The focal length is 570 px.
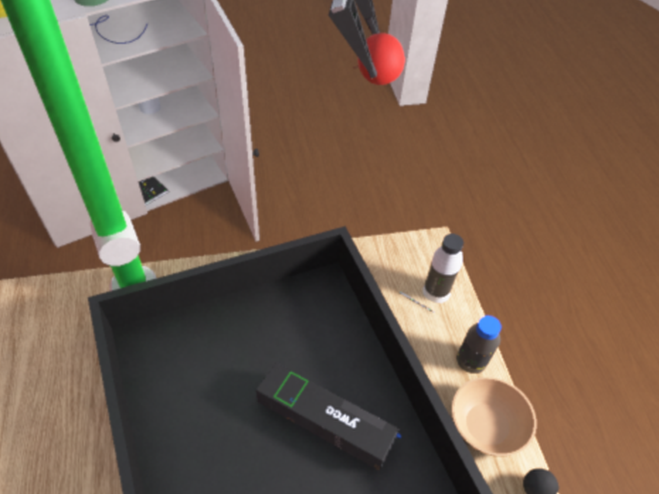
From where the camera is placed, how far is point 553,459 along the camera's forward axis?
5.405ft

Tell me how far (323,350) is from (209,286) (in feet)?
0.661

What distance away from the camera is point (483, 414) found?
79.4cm

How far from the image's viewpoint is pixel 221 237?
2.127 meters

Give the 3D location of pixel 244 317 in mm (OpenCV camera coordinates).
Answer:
(-132, 110, 878)

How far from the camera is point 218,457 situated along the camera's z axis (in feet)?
2.421

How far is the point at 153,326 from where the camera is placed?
861 millimetres

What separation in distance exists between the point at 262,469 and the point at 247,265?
0.979 feet

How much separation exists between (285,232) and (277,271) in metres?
1.251

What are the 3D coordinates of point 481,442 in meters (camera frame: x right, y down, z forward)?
(0.205, 0.265, 0.768)

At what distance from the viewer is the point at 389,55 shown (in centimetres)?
74.7

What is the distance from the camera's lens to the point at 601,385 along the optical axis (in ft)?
5.927

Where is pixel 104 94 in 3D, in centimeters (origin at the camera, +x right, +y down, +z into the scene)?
(-69.2, -46.8, 175.5)

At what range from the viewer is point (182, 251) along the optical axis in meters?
2.075

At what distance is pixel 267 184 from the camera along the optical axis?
7.585ft
